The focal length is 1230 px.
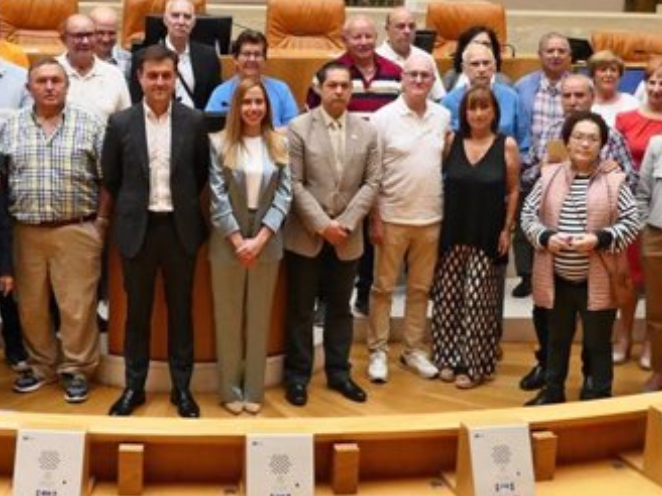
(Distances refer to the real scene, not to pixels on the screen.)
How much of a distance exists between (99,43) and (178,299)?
5.52 feet

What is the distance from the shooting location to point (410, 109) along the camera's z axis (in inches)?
229

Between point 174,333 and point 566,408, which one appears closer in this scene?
point 566,408

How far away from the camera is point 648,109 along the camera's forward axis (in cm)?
633

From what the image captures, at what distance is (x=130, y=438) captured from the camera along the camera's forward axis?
3.38 meters

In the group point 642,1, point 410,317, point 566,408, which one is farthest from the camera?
point 642,1

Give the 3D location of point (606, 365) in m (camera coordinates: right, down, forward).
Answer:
(1.22, 0.52, 5.61)

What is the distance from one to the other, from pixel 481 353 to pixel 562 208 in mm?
1022

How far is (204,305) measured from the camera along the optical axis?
576cm

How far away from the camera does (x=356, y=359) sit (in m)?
6.48

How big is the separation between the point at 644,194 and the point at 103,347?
274 centimetres

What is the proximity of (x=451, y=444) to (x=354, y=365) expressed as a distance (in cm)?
278

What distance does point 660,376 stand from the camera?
20.0 feet

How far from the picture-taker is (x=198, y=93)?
6423mm

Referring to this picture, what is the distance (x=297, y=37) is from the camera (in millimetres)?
10100

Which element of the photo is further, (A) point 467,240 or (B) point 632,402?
(A) point 467,240

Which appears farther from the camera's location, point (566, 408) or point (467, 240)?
point (467, 240)

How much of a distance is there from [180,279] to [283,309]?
709 millimetres

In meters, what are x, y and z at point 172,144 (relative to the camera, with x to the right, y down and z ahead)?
(-0.68, -0.44, 5.19)

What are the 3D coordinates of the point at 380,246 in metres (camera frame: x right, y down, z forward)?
(0.23, -0.01, 5.91)

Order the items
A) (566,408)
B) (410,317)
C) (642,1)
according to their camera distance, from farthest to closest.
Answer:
1. (642,1)
2. (410,317)
3. (566,408)

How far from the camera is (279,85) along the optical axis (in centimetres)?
607

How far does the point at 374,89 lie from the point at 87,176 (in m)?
1.69
